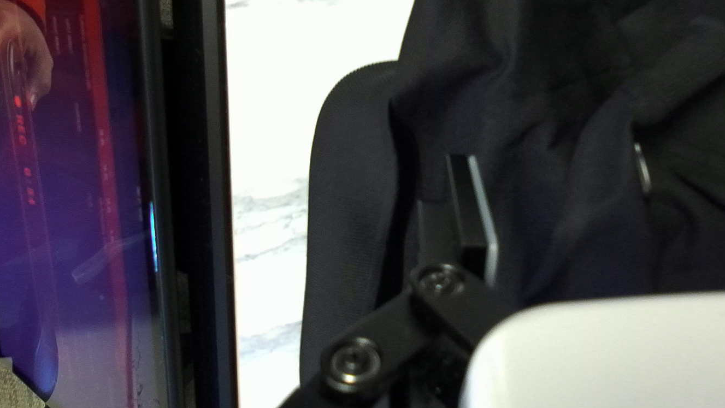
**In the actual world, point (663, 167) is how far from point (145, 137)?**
199 mm

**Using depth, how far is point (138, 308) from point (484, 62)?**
196 mm

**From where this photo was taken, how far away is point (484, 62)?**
181 mm

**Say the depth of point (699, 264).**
200 mm

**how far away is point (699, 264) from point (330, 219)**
134 mm

